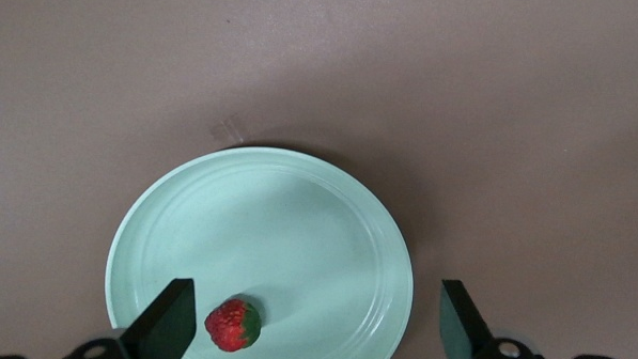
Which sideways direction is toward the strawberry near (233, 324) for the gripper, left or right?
left

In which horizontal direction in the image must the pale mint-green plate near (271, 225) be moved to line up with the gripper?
right

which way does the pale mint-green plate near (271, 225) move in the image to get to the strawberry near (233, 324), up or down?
down

